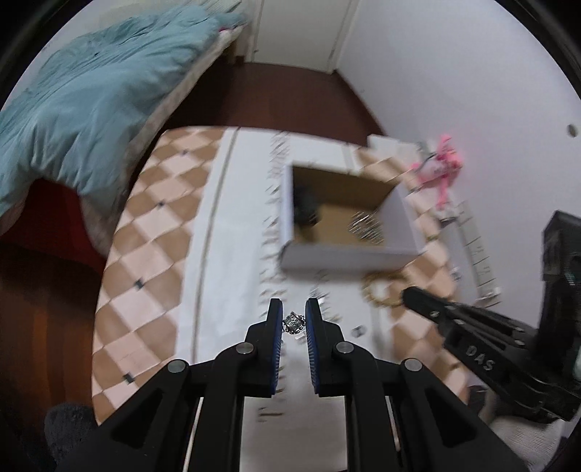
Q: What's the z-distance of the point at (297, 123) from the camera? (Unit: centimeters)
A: 119.3 centimeters
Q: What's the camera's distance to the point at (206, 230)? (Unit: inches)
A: 11.0 inches
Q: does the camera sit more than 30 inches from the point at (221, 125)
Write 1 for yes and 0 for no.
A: 1
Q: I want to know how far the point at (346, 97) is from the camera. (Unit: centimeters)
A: 157.5 centimeters
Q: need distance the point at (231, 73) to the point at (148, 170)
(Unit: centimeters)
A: 179.9 centimeters
